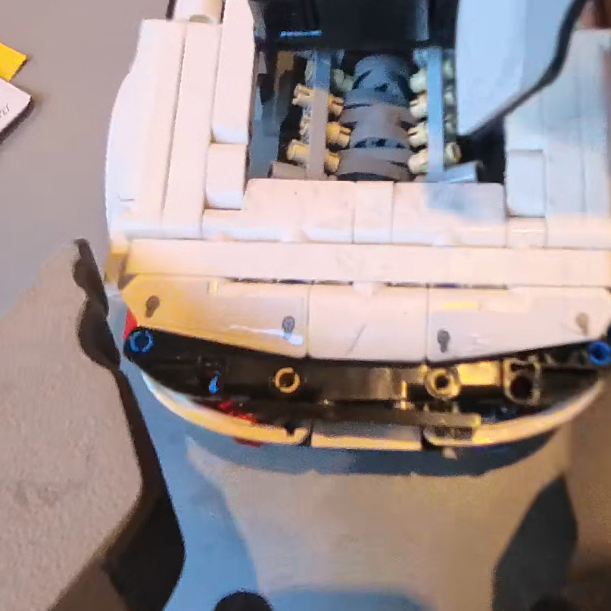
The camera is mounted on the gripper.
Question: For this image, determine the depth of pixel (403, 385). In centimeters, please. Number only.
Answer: 12.4

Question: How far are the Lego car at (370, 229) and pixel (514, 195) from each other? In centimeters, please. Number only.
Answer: 3.2

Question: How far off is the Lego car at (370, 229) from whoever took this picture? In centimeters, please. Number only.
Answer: 12.7

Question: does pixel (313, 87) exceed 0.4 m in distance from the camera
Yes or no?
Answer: no

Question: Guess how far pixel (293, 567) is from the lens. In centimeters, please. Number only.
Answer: 15.6

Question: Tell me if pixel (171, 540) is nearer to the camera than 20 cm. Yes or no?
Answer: yes

